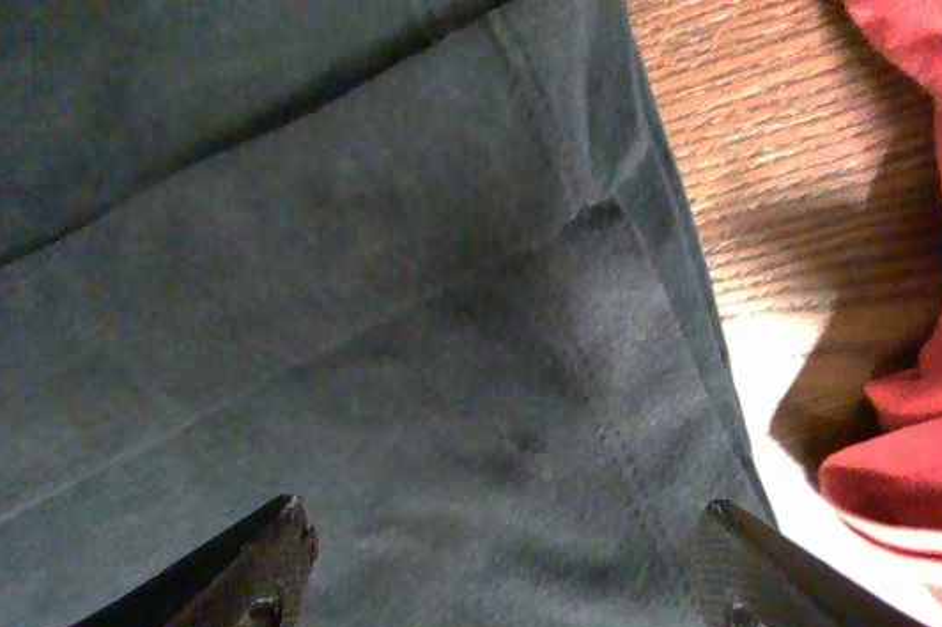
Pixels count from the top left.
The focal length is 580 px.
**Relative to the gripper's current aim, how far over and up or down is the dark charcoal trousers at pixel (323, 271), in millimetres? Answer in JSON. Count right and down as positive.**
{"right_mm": -40, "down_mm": -27}

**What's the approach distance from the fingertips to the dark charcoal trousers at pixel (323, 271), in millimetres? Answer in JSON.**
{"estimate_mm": 48}

